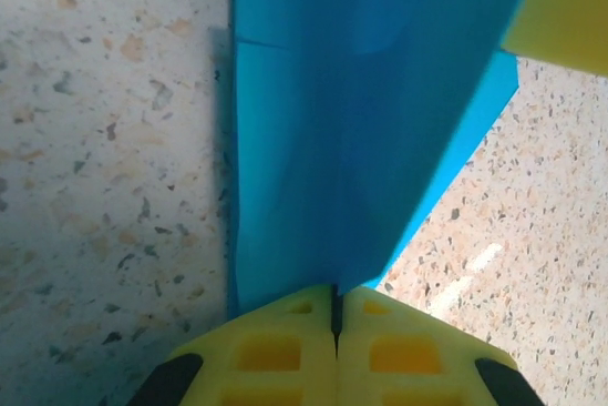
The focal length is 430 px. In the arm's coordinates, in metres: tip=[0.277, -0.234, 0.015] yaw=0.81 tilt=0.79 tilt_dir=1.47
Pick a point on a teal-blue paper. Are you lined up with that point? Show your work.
Teal-blue paper: at (354, 107)
Where the gripper would land if it went straight down: (322, 301)
Offset right in the image: about 0.004 m
Offset up in the image: about 0.044 m
Image right, in the arm's axes = (cos(yaw), sin(yaw)) = (cos(0.81), sin(0.81)) = (0.689, 0.724)
Image up, in the arm's axes = (-sin(yaw), cos(yaw)) = (-0.724, 0.689)
Move = offset right * image right + offset up * image up = 0.004 * (0.689, 0.724) + 0.044 * (-0.724, 0.689) = (-0.029, 0.033) m
Target = tip + move = (0.277, -0.234) + (-0.029, 0.033) = (0.248, -0.201) m
Length of the move = sqrt((-0.029)^2 + 0.033^2) = 0.044 m
Lined up (within 0.02 m)? 0.044 >= 0.02, so no
